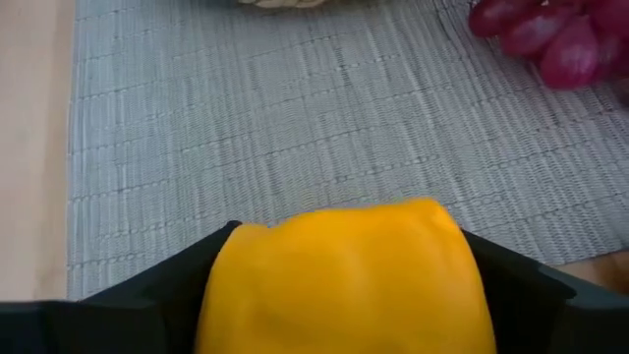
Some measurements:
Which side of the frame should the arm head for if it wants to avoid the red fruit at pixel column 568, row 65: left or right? left
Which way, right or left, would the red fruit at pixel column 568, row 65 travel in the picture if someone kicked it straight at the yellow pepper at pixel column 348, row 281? left
